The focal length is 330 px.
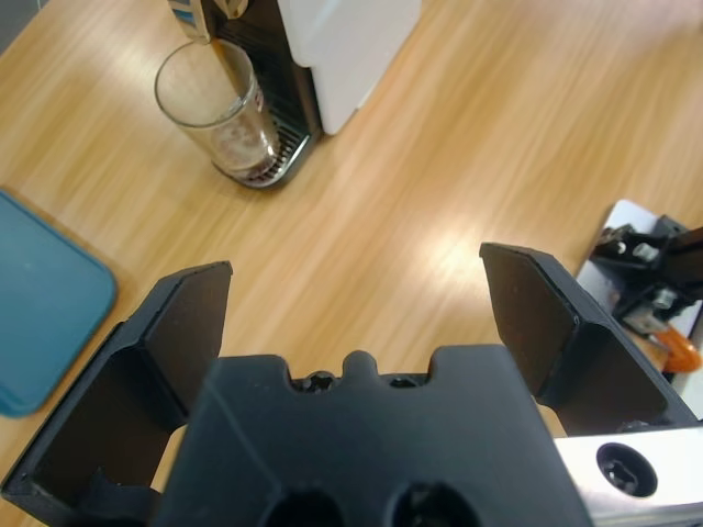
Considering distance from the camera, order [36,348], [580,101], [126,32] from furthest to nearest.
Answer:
[126,32], [580,101], [36,348]

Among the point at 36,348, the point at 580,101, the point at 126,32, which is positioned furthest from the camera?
the point at 126,32

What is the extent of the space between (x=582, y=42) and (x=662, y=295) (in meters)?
0.288

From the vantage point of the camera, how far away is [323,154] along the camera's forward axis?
0.335 meters

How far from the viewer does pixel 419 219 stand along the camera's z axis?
0.322m

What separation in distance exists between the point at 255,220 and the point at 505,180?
25.3 cm

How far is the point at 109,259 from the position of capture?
323mm

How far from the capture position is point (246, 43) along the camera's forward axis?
0.235 meters

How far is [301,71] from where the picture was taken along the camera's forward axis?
0.240 meters

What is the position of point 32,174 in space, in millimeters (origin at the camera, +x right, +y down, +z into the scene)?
(-349, -119, 339)

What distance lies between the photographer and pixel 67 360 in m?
0.301

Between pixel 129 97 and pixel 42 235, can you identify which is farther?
pixel 129 97

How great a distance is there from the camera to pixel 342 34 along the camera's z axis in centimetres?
24.1

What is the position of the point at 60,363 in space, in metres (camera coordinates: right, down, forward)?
(-0.284, 0.076, 0.307)

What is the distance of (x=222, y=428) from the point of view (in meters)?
0.048

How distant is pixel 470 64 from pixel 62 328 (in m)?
0.494

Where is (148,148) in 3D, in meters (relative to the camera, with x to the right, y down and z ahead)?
(-0.219, -0.142, 0.339)

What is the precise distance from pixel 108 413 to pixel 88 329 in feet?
1.013

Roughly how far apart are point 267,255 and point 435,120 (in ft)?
0.726

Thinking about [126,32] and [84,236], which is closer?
[84,236]

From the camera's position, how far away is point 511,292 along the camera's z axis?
10.6cm

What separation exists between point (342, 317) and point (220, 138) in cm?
17.8

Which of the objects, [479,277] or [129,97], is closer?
[479,277]
